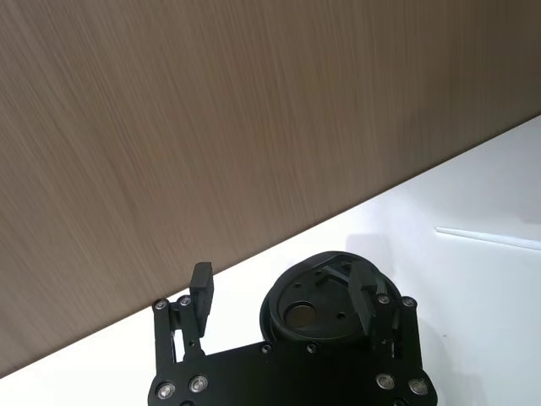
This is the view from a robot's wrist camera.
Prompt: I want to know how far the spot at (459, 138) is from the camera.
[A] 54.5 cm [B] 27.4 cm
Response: A

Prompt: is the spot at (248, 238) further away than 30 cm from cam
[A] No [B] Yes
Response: B

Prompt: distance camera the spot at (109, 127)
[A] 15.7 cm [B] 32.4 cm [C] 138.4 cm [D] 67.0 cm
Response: B

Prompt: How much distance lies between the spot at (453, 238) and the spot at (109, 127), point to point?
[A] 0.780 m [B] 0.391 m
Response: B

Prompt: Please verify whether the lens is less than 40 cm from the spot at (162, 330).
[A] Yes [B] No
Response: A

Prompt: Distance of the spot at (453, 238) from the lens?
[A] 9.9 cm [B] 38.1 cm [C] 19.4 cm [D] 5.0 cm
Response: B

